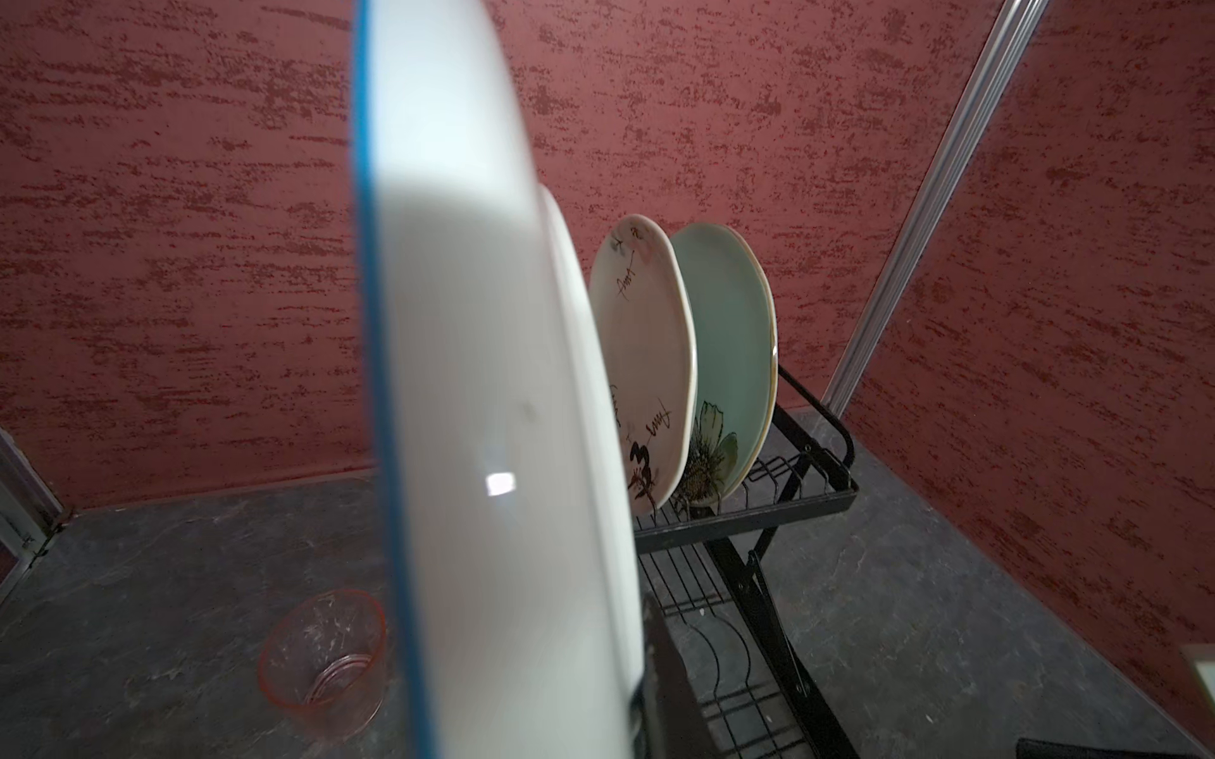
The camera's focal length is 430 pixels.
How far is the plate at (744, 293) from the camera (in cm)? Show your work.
Physical size: about 16.1 cm
Opposite edges: (722, 226), (727, 495)
Apparent size = sqrt((727 - 722)^2 + (495 - 226)^2) = 269 px
Distance from the camera = focal length * physical size / apparent size = 430 * 16.1 / 269 = 25.7 cm
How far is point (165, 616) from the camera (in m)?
0.411
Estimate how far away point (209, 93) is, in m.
0.359
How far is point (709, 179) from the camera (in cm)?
54.8
